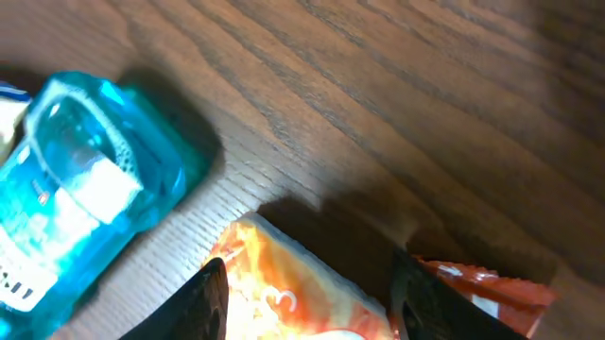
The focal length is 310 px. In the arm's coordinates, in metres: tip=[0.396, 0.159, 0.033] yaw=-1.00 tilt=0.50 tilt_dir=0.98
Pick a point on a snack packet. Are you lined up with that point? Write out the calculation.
Snack packet: at (295, 301)
Going straight down, the gripper lands at: (306, 270)
Offset right in the picture ≈ -0.003 m
Offset up in the picture ≈ -0.010 m
Picture right, in the arm's axes = (cos(yaw), sin(yaw)) = (cos(-1.00), sin(-1.00)) = (0.540, -0.841)
Picture up, in the arm's axes = (-sin(yaw), cos(yaw)) = (0.841, 0.540)
Move = offset right * picture right + offset up * picture up = -0.003 * (0.540, -0.841) + (-0.010) * (0.841, 0.540) = (-0.010, -0.003) m
Target = tip + move = (0.396, 0.159) + (-0.010, -0.003) = (0.386, 0.156) m
Distance to move = sqrt((-0.010)^2 + (-0.003)^2) = 0.010 m
Lined up (within 0.02 m)? 0.010 < 0.02, so yes
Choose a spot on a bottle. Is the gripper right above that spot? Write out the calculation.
Bottle: at (101, 169)
Going straight down, the gripper lands at: (306, 270)
Offset right in the picture ≈ -0.080 m
Offset up in the picture ≈ 0.035 m
Picture right, in the arm's axes = (cos(yaw), sin(yaw)) = (cos(-1.00), sin(-1.00)) = (0.540, -0.841)
Picture up, in the arm's axes = (-sin(yaw), cos(yaw)) = (0.841, 0.540)
Move = offset right * picture right + offset up * picture up = -0.080 * (0.540, -0.841) + 0.035 * (0.841, 0.540) = (-0.014, 0.086) m
Target = tip + move = (0.396, 0.159) + (-0.014, 0.086) = (0.382, 0.245) m
Distance to move = sqrt((-0.014)^2 + 0.086^2) = 0.087 m
Lined up (within 0.02 m)? 0.087 >= 0.02, so no
